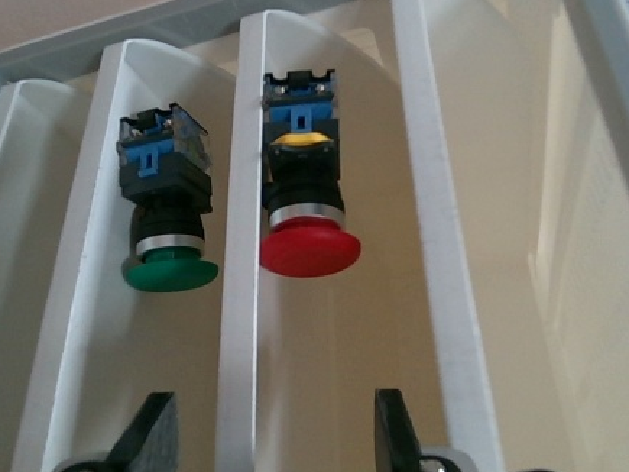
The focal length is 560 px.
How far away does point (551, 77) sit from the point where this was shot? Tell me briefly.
I'd say 257mm.

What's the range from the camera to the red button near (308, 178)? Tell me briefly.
About 200mm.

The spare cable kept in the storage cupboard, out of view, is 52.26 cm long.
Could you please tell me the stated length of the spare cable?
52.26 cm

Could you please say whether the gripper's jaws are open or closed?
The gripper's jaws are apart, with nothing held between them.

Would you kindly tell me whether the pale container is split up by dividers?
Yes, it is

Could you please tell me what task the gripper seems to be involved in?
Picking or sorting push buttons

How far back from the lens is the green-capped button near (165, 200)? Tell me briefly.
Roughly 234mm.

